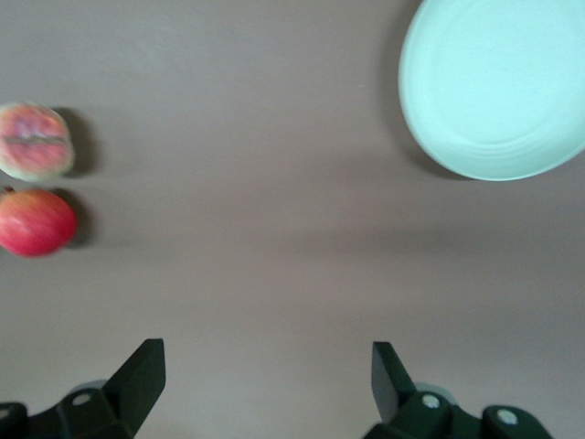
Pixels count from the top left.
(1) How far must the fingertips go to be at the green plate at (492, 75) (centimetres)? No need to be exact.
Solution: 36cm
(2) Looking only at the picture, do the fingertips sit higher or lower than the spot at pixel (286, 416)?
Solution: higher
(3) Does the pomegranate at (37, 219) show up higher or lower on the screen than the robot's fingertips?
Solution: higher
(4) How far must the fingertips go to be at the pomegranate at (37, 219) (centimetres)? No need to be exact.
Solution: 35cm
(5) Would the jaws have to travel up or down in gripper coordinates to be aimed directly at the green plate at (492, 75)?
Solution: up
